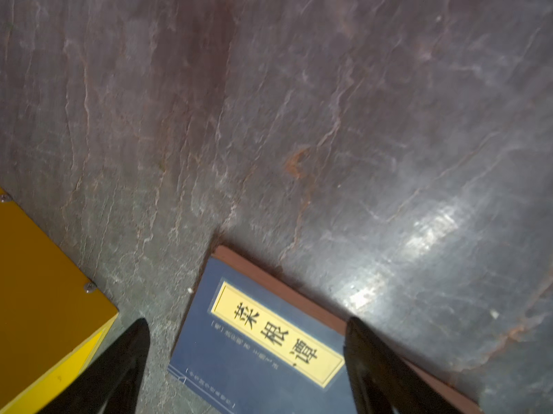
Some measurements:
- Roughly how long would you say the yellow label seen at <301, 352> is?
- 9.2cm
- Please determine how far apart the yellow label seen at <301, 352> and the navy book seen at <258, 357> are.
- 3.4cm
